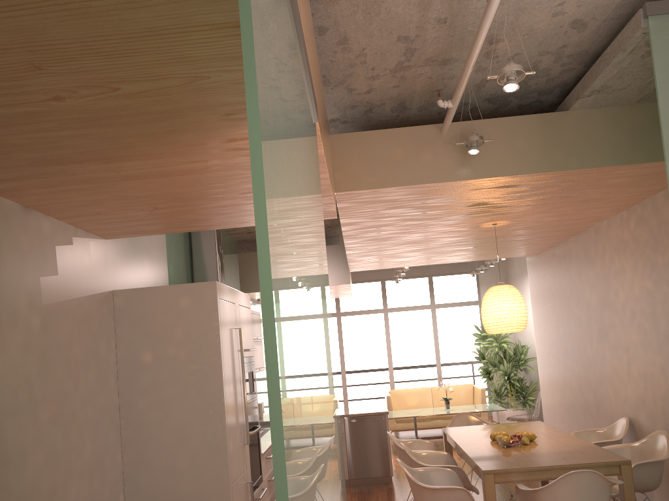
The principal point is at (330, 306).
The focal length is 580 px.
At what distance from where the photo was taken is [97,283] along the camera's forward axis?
373 centimetres

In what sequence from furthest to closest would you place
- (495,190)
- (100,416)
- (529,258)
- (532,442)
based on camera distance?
1. (529,258)
2. (532,442)
3. (495,190)
4. (100,416)

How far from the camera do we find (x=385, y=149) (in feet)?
12.7

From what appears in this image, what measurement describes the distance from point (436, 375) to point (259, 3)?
11923mm

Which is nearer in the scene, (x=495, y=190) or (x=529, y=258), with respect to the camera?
(x=495, y=190)

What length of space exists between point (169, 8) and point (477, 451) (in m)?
4.19

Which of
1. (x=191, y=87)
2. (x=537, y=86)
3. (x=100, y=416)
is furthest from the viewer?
(x=537, y=86)

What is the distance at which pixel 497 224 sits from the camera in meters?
5.48

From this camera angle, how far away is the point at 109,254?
13.0 ft

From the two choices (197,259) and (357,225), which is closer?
(357,225)

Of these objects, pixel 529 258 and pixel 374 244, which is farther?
pixel 529 258

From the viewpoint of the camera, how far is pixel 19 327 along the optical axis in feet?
9.32

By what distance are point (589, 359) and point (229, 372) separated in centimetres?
427

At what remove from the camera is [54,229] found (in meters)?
3.25

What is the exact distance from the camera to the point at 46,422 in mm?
2997

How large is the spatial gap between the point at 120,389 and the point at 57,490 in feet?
3.10

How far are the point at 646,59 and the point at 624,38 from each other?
264 millimetres

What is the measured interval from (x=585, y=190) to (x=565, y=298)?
285cm

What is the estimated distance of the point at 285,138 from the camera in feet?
3.09

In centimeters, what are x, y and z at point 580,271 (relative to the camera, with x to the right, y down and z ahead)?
(279, -39, 644)

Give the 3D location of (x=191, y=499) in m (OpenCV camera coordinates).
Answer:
(-0.92, 1.28, 3.83)

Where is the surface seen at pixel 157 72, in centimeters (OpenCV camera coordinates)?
(-51, -69, 170)

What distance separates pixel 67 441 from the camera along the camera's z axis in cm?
319
